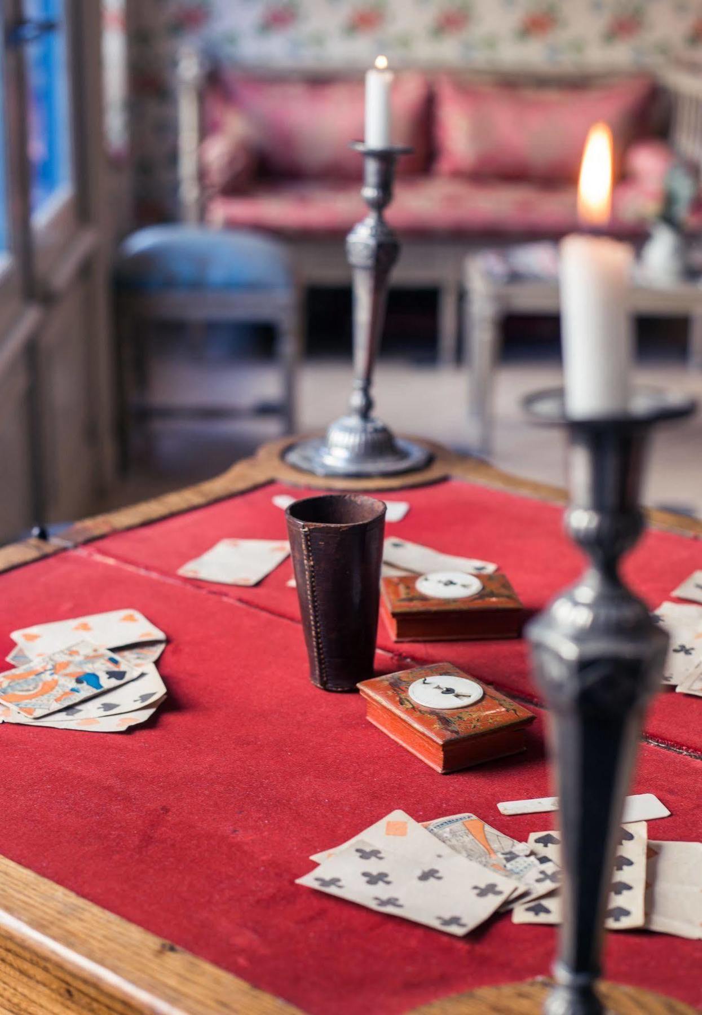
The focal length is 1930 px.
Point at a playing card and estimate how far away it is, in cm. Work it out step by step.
Pixel: (413, 884)
Edges: (299, 878), (504, 900)
Span in the image = sqrt((504 - 299)^2 + (900 - 878)^2) = 206 px
True span: about 8.7 cm
Distance from the camera = focal length * true span / span in the image = 1930 * 8.7 / 206 = 81.5 cm
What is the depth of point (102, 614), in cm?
106.3
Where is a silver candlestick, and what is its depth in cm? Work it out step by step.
Pixel: (369, 314)
Edges: (354, 473), (382, 150)
Span in the image = sqrt((382 - 354)^2 + (473 - 150)^2) = 324 px
True span: about 22.1 cm
Distance from the camera = focal length * true span / span in the image = 1930 * 22.1 / 324 = 131.6 cm
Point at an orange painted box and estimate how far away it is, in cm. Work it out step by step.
Pixel: (445, 718)
Edges: (358, 689), (522, 736)
Span in the image = sqrt((522 - 358)^2 + (736 - 689)^2) = 171 px
True span: about 8.2 cm
Distance from the camera = focal length * true span / span in the image = 1930 * 8.2 / 171 = 92.5 cm
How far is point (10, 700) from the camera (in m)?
0.962
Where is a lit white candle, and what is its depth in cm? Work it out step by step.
Pixel: (595, 296)
Edges: (595, 416), (596, 124)
Span in the image = sqrt((596 - 595)^2 + (416 - 124)^2) = 292 px
True span: about 9.6 cm
Distance from the camera = focal length * true span / span in the image = 1930 * 9.6 / 292 = 63.5 cm
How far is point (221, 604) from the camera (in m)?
1.093
